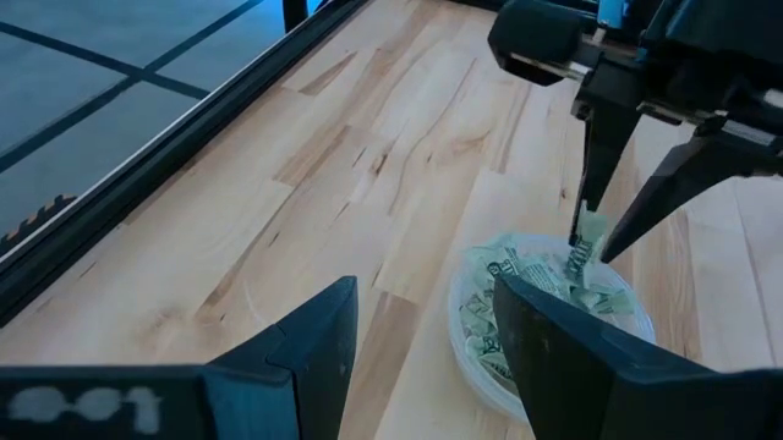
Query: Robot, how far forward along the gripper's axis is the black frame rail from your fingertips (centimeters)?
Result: 12.2 centimeters
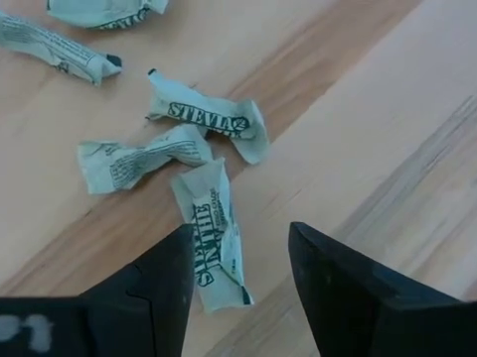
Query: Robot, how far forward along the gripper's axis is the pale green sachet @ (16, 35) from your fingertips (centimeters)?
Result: 4.9 centimeters
